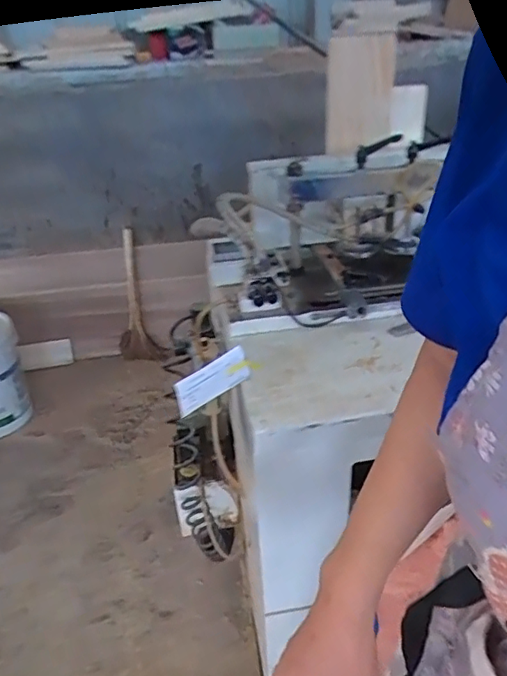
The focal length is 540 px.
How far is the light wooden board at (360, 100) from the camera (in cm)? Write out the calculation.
Opposite edges: (357, 34), (352, 152)
True size ~ 24.3 cm
Size in pixels = sqrt((357 - 352)**2 + (152 - 34)**2) = 118 px
Depth = focal length * true size / size in pixels = 540 * 24.3 / 118 = 111.2 cm
